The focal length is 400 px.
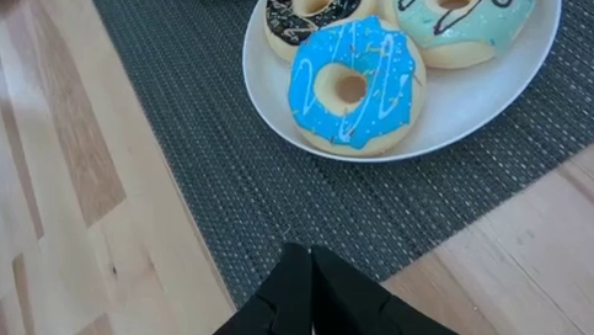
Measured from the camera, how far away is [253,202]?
27.7 cm

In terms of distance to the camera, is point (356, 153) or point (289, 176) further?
point (289, 176)

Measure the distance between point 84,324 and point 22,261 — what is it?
0.10m

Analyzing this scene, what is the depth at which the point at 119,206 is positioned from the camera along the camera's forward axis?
0.32 meters

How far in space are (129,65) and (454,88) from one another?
11.21 inches

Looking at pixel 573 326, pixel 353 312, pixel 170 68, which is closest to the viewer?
pixel 353 312

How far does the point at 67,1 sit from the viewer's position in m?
0.45

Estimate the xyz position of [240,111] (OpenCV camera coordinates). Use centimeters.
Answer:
(-4.4, -4.3, 30.8)

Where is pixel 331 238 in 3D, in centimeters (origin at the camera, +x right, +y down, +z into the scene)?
(2.1, 4.5, 24.9)

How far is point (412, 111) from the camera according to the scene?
23.0 cm

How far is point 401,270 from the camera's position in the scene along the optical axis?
0.23 meters

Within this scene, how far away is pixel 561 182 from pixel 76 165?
0.37 meters

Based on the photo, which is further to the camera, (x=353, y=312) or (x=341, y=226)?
(x=341, y=226)

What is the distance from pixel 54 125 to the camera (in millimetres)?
382

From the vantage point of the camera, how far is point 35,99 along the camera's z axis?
40.8 centimetres

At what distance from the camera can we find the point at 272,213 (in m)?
0.27

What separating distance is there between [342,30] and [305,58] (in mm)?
26

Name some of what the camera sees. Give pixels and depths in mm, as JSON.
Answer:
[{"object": "white plate", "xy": [269, 102], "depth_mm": 286}, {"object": "brown donut", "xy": [314, 6], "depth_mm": 281}, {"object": "cyan donut", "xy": [353, 83], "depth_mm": 245}, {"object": "light green donut", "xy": [464, 6], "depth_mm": 245}]
